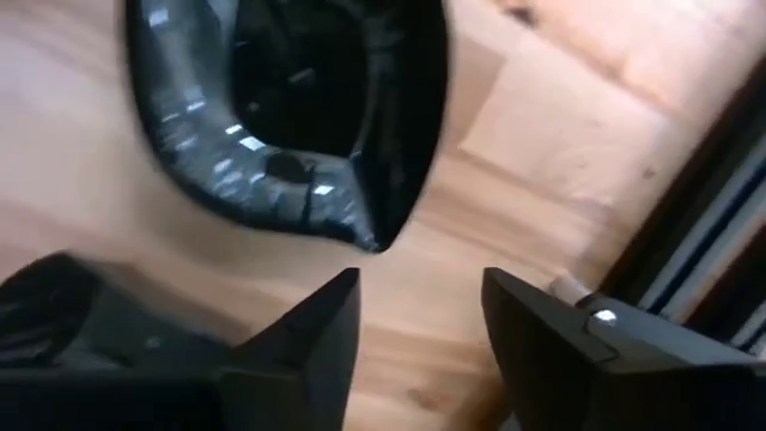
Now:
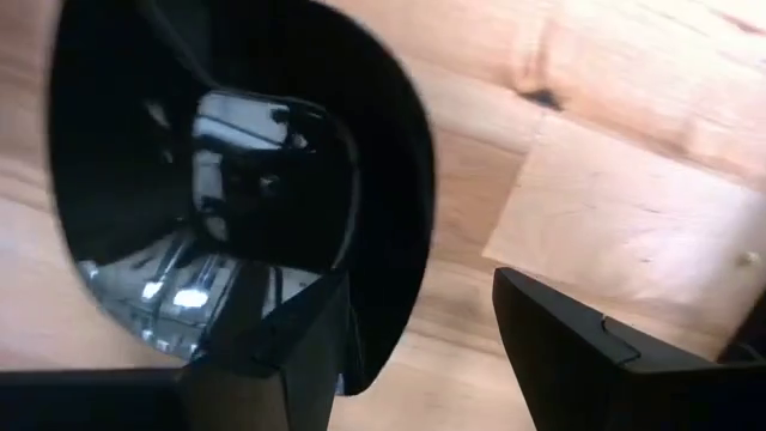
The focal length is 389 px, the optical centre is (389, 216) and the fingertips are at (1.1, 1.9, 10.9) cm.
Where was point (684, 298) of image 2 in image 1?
[606, 200]
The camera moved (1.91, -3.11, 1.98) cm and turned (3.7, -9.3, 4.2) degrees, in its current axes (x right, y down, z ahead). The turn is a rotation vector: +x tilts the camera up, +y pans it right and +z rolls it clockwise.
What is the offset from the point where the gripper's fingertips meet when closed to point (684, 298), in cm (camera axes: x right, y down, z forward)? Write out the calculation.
In image 1: (606, 200)
Lens distortion: small
Corrected for the turn = (606, 200) rotated by (-3.7, 9.3, -4.2) degrees = (696, 205)
Disparity in y = 205 - 298 = -93 px
Pixels from centre = 205 - 216 = -11 px
Depth = (focal length * move down - pixels from centre * move ahead) / disparity = (389 * (-3.11) - (-11) * 1.98) / (-93) = (-1209.79 - (-21.78)) / (-93) = -1188.01 / (-93) = 12.8 cm
Right of the camera = (x - centre x) * depth / focal length = (684 - 389) * 12.8 / 389 = 9.7 cm
Down from the camera = (y - centre y) * depth / focal length = (298 - 216) * 12.8 / 389 = 2.7 cm
From the fingertips = (right, down, depth) - fingertips = (9.7, 2.7, 12.8) - (1.1, 1.9, 10.9) = (8.6, 0.8, 1.9) cm
Between the fingers? no
